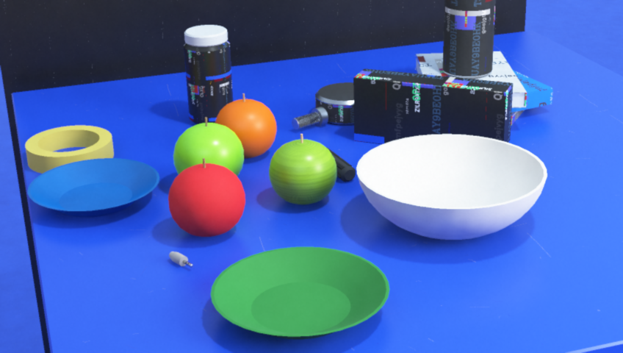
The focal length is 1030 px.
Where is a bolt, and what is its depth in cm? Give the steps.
Position in the image: (311, 118)
Endpoints: (293, 125), (327, 114)
Size in pixels = sqrt((327 - 293)**2 + (125 - 114)**2) = 36 px
Physical size ~ 5.0 cm
Distance from the camera = focal length * physical size / size in pixels = 1030 * 5.0 / 36 = 143.1 cm
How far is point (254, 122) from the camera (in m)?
1.239
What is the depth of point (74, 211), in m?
1.103
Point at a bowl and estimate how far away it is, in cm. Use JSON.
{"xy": [451, 184], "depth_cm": 115.7}
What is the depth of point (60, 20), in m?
1.568
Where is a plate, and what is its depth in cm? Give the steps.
Position in the image: (93, 186)
Endpoints: (28, 194), (158, 182)
Size in pixels = sqrt((158 - 28)**2 + (194 - 182)**2) = 131 px
Physical size ~ 14.4 cm
Distance from the camera = focal length * physical size / size in pixels = 1030 * 14.4 / 131 = 113.2 cm
